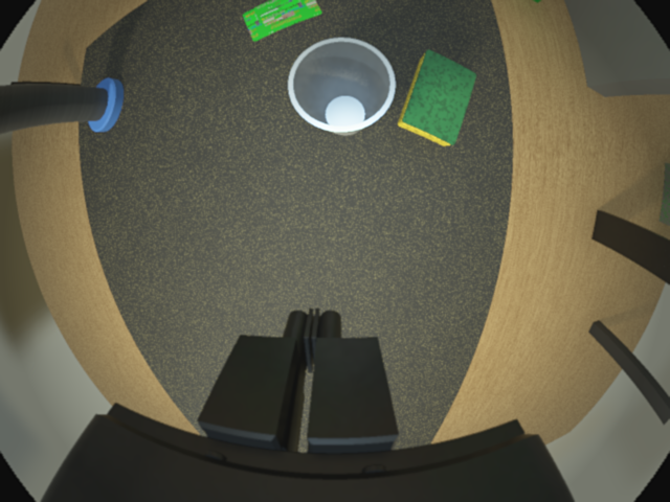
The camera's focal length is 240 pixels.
**Tell me whether pixel 433,385 is closer to the camera than the cup located at 341,85.**
no

**What's the z-distance of the card located at 278,16 from the camera?**
about 18.2 cm

**Guess how far the sponge located at 438,98 is from the lens.**
about 18.9 cm

**Please report the distance between the lens and pixel 385,236.**
about 27.4 cm

**the depth at pixel 264,54?**
about 20.4 cm

**Which sits further from the lens, pixel 437,12 or pixel 386,86?**
pixel 437,12

